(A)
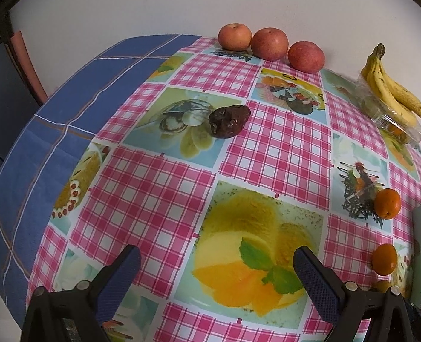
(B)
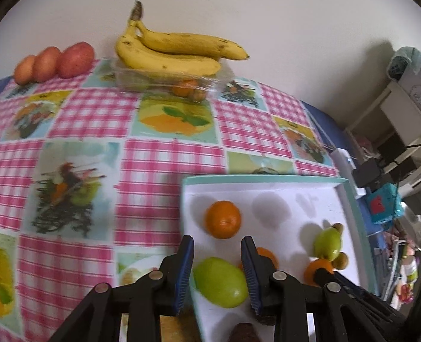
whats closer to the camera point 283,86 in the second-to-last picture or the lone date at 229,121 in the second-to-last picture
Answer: The lone date at 229,121 in the second-to-last picture.
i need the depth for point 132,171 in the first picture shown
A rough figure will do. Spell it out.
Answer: Seven inches.
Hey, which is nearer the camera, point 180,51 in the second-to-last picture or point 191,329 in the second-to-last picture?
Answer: Point 191,329 in the second-to-last picture.
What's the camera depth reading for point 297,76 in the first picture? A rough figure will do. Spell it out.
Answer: Twelve inches.
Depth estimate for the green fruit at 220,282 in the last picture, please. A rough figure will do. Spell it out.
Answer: Five inches.
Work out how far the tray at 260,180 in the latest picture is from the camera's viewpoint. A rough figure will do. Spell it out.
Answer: Eight inches.
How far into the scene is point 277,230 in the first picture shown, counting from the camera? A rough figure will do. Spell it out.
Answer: Six inches.
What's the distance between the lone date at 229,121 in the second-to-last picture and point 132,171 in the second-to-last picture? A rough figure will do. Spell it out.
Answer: Four inches.
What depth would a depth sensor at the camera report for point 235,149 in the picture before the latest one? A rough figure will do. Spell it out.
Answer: Eight inches.
